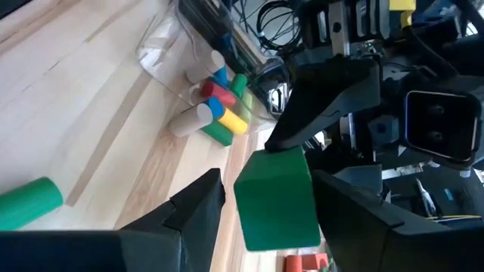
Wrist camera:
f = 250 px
To line the hand up with the green cylinder at column 31, row 200, how far left or right, and how far up or down? Reply in plain English.
175 mm left and 55 mm down in the gripper frame.
Robot self-check: advance 140 mm in gripper direction; still short of the green cylinder at column 31, row 200?
no
